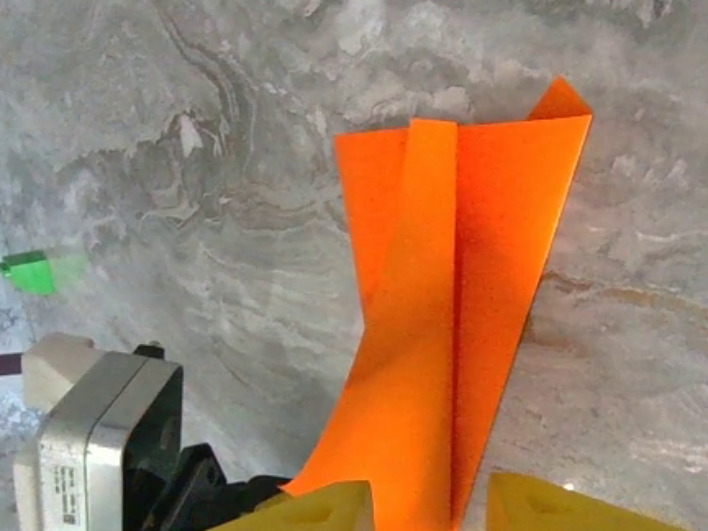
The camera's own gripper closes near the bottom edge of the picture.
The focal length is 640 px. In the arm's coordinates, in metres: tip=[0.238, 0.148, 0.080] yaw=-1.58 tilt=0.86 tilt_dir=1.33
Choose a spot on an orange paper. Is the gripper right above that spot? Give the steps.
Orange paper: at (451, 207)
Spot straight below the gripper: (666, 372)
Offset right in the image ≈ -0.053 m
Offset up in the image ≈ 0.031 m
Image right, in the arm's axes = (cos(yaw), sin(yaw)) = (cos(-1.58), sin(-1.58)) = (-0.009, -1.000)
Image up, in the arm's axes = (-sin(yaw), cos(yaw)) = (1.000, -0.009)
Move = offset right × image right + offset up × image up = -0.053 × (-0.009, -1.000) + 0.031 × (1.000, -0.009) = (0.031, 0.053) m
Goal = tip + move = (0.238, 0.148) + (0.031, 0.053) = (0.269, 0.201) m
Length of the move = √(0.031² + 0.053²) = 0.061 m
Lined up (within 0.02 m)? 0.061 ≥ 0.02, so no
